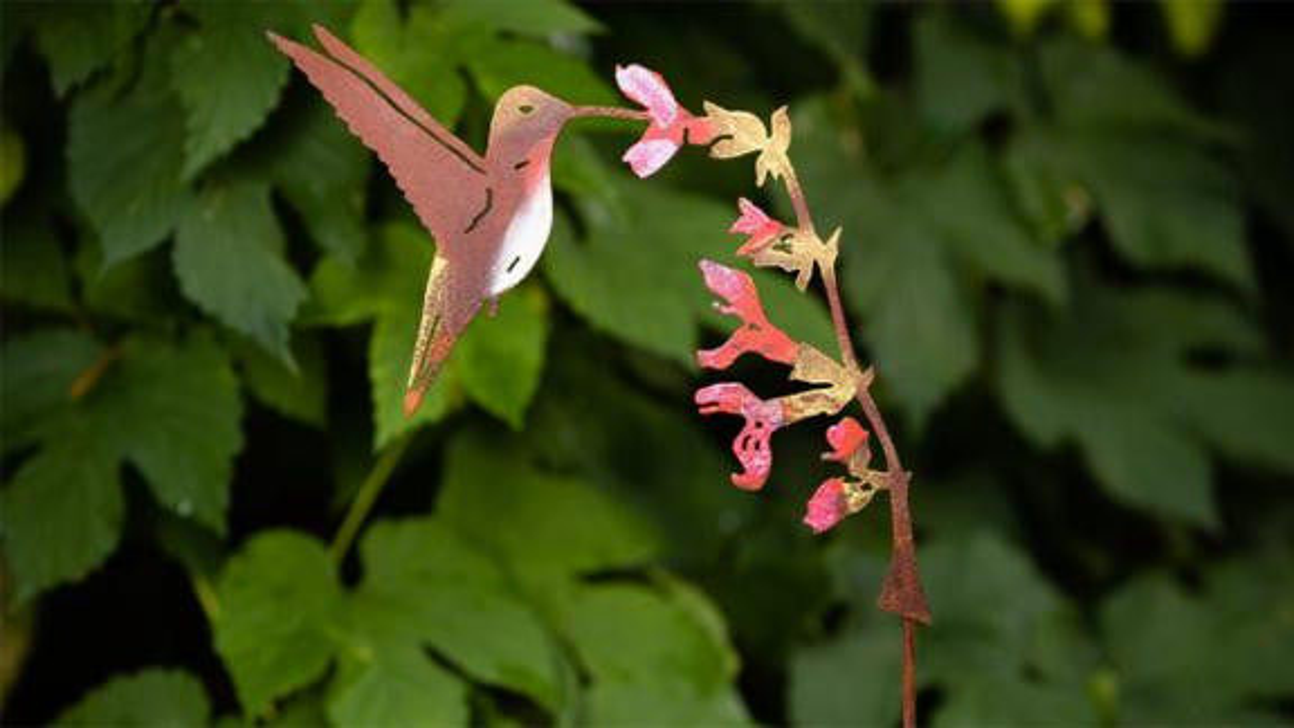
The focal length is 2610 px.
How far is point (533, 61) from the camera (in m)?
1.385
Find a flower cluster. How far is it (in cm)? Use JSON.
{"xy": [751, 308], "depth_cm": 92.5}
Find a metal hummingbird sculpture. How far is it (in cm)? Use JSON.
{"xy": [452, 187], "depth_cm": 91.5}
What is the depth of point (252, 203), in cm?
137.3
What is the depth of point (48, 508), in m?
1.381
